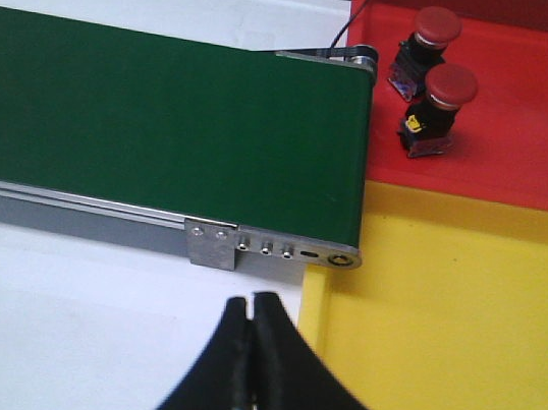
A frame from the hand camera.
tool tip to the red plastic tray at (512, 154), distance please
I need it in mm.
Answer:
Something like 398mm.
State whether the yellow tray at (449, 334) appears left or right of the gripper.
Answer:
Right, I think.
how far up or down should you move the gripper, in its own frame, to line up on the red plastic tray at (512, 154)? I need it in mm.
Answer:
It's 47mm down in the gripper's frame.
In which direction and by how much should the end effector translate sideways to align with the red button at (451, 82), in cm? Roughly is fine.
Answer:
About 14cm right.
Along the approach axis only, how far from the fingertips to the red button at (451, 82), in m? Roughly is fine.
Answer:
Around 0.28m forward.
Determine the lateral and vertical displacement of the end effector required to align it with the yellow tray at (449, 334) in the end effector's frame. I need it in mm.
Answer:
Go 137mm right and 144mm down.
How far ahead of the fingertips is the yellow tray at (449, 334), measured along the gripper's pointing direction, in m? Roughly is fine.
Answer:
Roughly 0.20m ahead of the tips.
